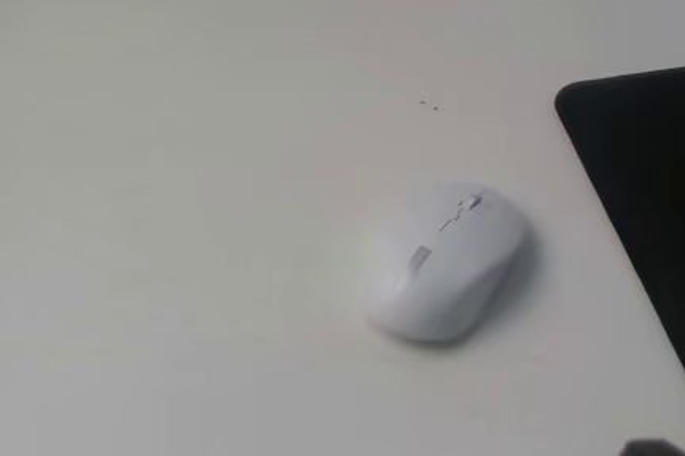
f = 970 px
Operator: check: width of the mouse < 10 centimetres?
a: Yes
b: No
Robot: a
Operator: How far away does the mouse sit from the point where this was shot?
a: 70.2 centimetres
b: 46.9 centimetres
c: 157.6 centimetres
d: 105.2 centimetres
Robot: b
